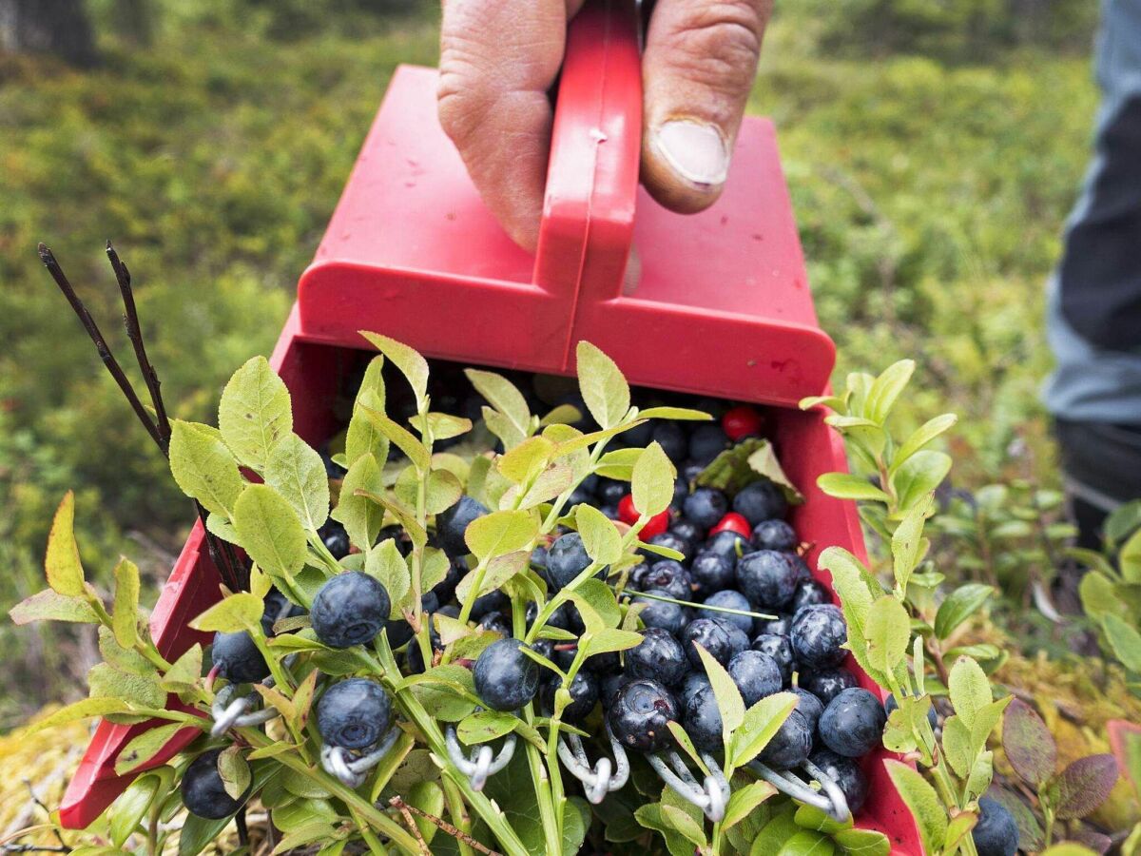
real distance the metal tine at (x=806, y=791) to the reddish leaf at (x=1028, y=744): 0.033 meters
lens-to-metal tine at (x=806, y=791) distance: 0.161 meters
